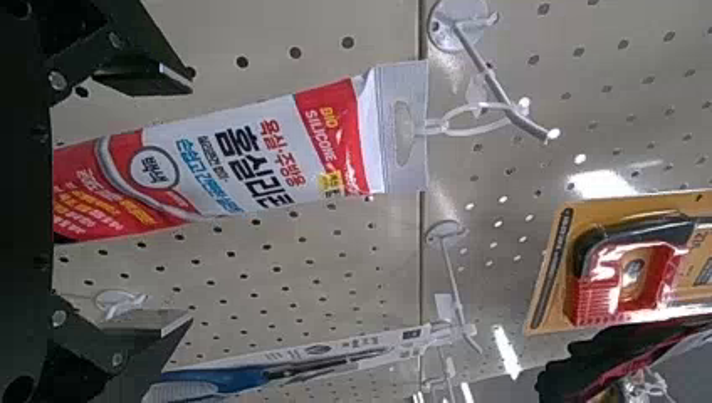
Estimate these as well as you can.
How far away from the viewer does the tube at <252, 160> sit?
Estimated at 12.1cm.
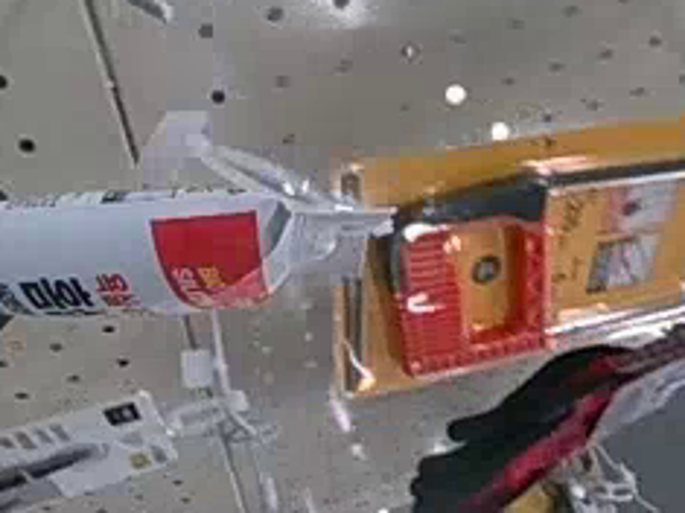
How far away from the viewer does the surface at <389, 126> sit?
Estimated at 31.6cm.
